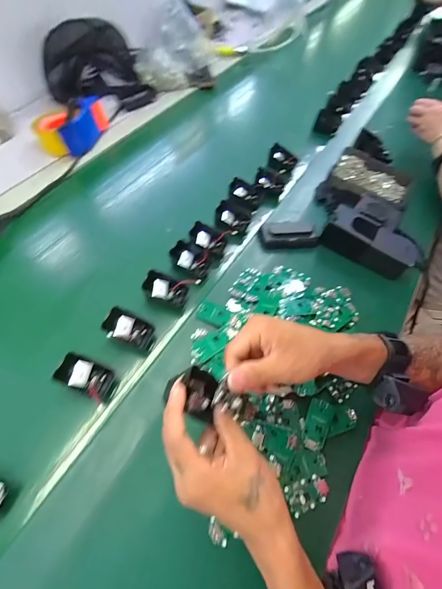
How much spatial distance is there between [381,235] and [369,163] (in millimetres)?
250

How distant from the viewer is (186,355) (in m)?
0.431

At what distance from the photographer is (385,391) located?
0.308m

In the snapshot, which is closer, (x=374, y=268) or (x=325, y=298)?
(x=325, y=298)

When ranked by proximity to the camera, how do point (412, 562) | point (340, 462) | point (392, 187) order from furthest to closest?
point (392, 187) > point (340, 462) > point (412, 562)

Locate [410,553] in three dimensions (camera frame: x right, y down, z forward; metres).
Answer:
(0.147, 0.200, 0.235)

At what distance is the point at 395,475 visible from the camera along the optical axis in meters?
0.302

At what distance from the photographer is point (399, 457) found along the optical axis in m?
0.304

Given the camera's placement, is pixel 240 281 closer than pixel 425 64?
Yes

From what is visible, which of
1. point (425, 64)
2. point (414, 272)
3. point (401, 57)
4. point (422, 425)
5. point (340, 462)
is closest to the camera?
point (422, 425)

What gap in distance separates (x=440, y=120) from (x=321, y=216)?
35.5 cm

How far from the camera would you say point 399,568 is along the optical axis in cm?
24.3

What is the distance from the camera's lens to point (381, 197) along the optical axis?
60.4cm

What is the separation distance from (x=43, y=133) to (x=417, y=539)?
0.862 meters

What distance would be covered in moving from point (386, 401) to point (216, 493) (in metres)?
0.191

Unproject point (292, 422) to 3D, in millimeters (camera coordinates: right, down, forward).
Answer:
(96, 171, 406)

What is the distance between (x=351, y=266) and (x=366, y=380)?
28.3 cm

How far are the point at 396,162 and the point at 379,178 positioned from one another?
2.72 inches

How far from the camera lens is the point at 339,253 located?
0.566 meters

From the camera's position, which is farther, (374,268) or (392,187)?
(392,187)

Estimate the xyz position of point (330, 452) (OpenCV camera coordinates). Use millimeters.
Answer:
(164, 237, 455)

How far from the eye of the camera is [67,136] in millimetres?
623

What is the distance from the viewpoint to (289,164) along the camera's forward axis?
69.2 cm
